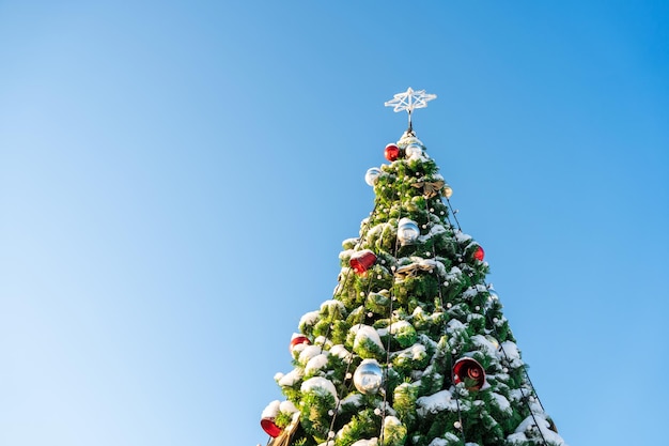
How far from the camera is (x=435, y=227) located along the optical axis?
282 inches

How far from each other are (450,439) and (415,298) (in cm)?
192

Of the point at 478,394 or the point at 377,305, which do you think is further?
the point at 377,305

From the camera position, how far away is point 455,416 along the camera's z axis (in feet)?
15.7

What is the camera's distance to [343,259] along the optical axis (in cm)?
745

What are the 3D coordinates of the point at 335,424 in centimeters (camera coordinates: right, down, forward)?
(1, 218, 510)

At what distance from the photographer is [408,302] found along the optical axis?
6160 mm

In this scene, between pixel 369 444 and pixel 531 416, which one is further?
pixel 531 416

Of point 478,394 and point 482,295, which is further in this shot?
point 482,295

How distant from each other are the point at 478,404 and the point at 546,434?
850 mm

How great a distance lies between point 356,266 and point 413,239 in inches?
36.5

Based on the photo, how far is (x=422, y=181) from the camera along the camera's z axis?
309 inches

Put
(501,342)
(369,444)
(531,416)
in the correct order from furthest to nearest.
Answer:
1. (501,342)
2. (531,416)
3. (369,444)

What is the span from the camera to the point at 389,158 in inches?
348

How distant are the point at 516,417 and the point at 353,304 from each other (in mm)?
2481

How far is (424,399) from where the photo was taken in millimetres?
4895

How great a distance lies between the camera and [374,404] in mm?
4930

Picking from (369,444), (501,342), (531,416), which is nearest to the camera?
(369,444)

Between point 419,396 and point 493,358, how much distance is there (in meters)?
1.16

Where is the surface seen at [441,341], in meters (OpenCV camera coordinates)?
(1.23, 1.35, 5.37)

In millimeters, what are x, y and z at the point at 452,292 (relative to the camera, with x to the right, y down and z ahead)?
(1573, 925, 6266)

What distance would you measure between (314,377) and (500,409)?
80.6 inches

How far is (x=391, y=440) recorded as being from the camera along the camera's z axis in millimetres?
4434
